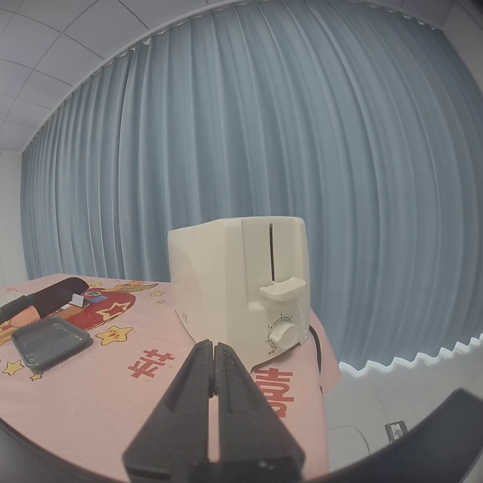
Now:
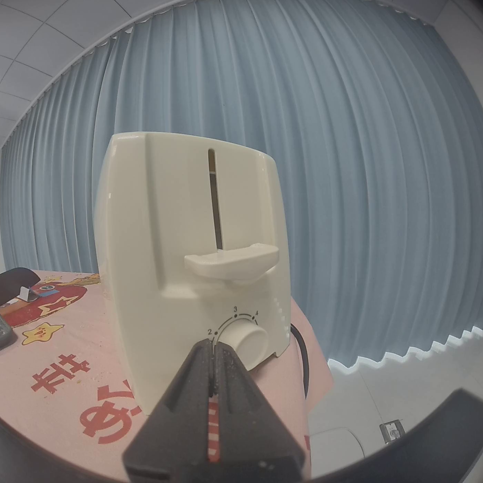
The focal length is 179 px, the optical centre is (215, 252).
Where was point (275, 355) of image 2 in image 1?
[299, 343]
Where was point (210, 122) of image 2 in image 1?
[232, 137]
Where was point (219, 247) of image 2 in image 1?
[273, 280]
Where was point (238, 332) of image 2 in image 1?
[282, 327]
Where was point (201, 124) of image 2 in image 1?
[223, 139]
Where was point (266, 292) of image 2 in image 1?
[297, 304]
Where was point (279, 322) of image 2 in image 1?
[302, 322]
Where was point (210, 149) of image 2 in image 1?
[270, 224]
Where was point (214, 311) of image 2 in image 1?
[271, 315]
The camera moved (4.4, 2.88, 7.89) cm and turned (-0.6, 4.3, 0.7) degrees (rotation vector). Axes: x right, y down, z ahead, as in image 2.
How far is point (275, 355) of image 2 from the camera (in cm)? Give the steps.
Same point in image 1: (299, 343)
Lens distortion: too large to triangulate
Depth: about 13.0 cm
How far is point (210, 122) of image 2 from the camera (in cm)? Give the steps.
Same point in image 1: (232, 137)
Lens distortion: too large to triangulate
Depth: about 75.5 cm
